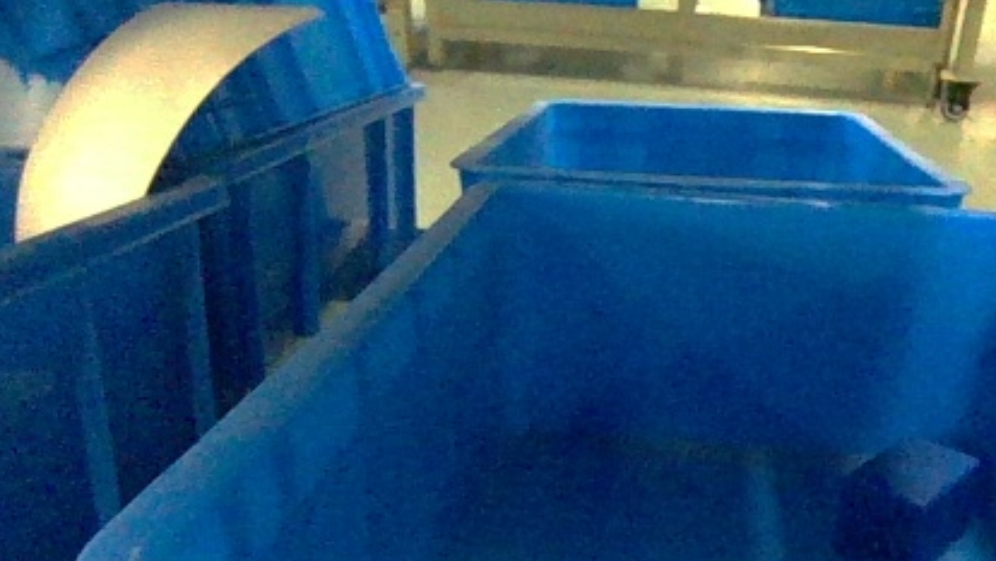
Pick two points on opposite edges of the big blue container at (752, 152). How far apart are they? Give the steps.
Actual span ≈ 31.8 cm
Opposite edges: (480, 143), (925, 159)
Apparent span = √((925 − 480)² + (159 − 143)²) = 445 px
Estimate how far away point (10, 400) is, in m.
0.373
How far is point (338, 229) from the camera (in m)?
0.770
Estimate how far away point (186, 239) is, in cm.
49.8
